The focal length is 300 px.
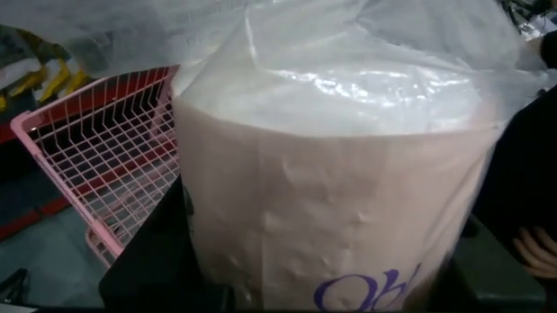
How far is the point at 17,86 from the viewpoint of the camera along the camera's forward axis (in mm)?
639

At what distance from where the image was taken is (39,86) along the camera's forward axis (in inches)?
25.81

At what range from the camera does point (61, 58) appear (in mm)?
676

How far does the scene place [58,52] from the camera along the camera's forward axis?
0.68 m
